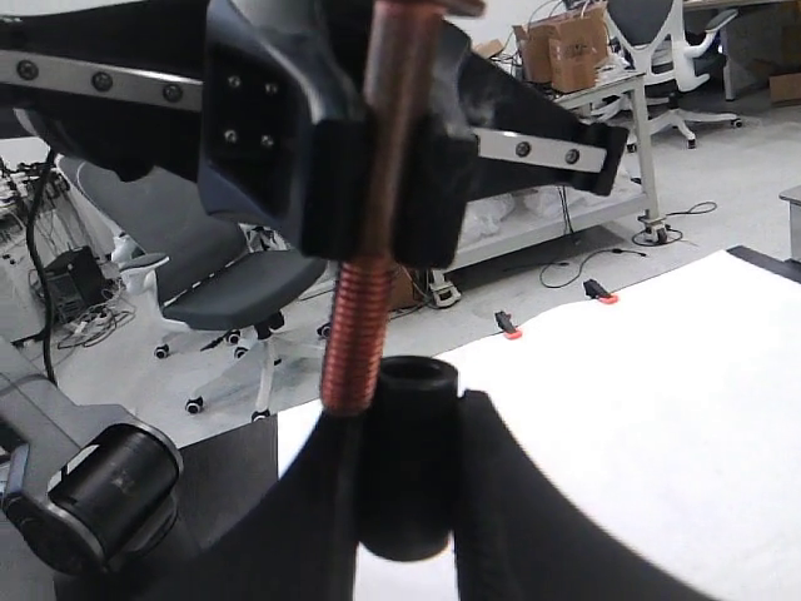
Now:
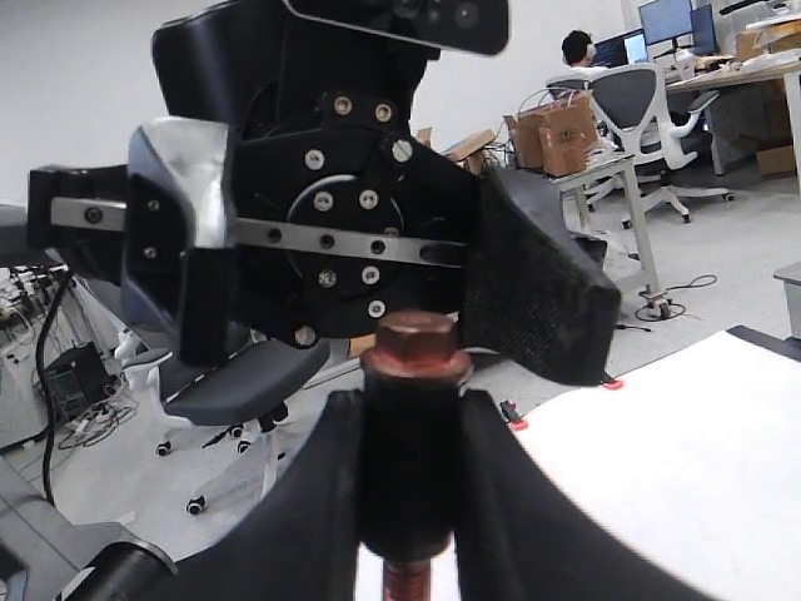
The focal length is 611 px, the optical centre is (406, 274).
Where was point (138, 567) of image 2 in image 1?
[140, 449]
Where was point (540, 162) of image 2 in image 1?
[547, 77]
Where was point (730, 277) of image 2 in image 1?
[730, 205]
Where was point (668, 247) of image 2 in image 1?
[671, 172]
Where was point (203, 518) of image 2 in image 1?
[201, 417]
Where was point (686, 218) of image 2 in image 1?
[692, 143]
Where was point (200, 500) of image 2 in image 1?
[199, 400]
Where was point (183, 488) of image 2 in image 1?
[181, 389]
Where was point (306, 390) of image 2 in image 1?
[301, 301]
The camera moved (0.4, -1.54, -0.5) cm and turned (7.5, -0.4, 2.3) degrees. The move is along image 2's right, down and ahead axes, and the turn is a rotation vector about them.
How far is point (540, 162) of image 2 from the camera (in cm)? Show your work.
Match in image 1: (547, 77)
Lens distortion: small
Corrected for the turn = (547, 77) rotated by (-7.5, 0.4, -2.3) degrees = (541, 157)
Disparity in y = 157 − 162 = -5 px, too small to triangulate
Estimated depth ≈ 252.7 cm
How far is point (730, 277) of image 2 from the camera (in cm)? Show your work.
Match in image 1: (730, 205)
Lens distortion: small
Corrected for the turn = (730, 205) rotated by (-7.5, 0.4, -2.3) degrees = (732, 272)
Disparity in y = 272 − 277 = -5 px, too small to triangulate
Estimated depth ≈ 259.1 cm
